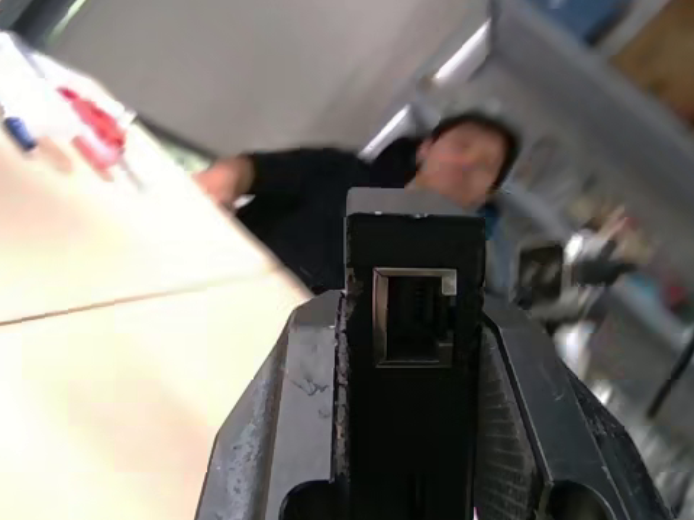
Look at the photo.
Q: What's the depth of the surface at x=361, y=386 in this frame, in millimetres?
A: Approx. 84 mm
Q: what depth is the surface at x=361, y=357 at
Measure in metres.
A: Approx. 0.084 m
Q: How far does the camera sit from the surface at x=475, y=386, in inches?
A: Approx. 3.3 in
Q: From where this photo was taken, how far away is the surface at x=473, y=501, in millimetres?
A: Approx. 86 mm
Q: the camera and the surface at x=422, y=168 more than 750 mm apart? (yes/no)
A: Yes
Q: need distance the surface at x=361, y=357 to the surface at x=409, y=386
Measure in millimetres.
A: Approx. 8 mm
